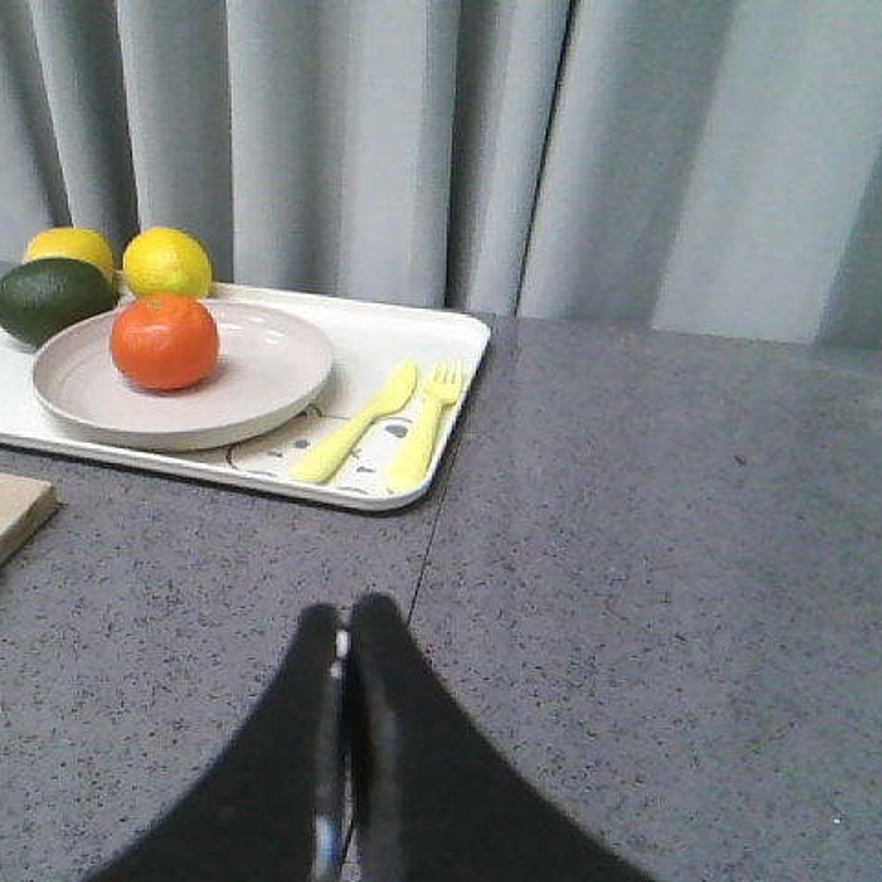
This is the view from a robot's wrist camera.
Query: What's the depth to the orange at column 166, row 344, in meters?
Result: 0.581
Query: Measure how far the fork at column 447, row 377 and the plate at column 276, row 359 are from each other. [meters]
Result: 0.128
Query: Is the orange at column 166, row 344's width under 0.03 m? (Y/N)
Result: N
